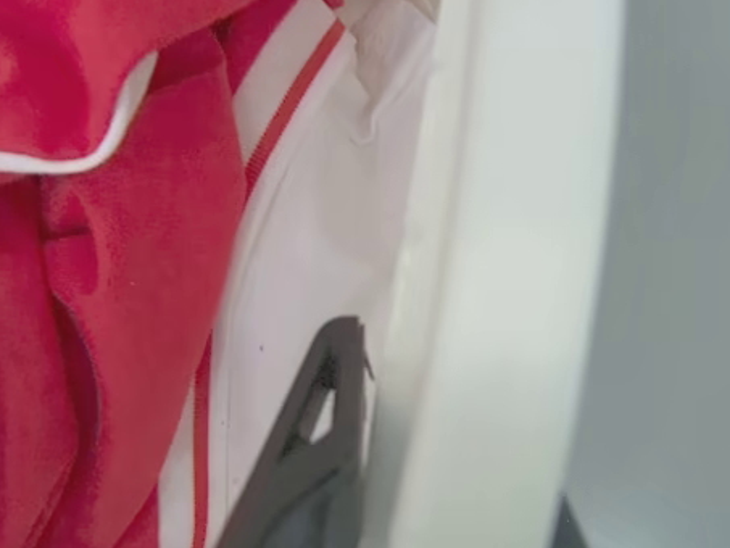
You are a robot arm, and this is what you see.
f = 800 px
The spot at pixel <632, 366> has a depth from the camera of 36.0cm.
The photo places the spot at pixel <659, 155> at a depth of 35.6cm.
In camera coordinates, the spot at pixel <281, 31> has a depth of 16.8cm.
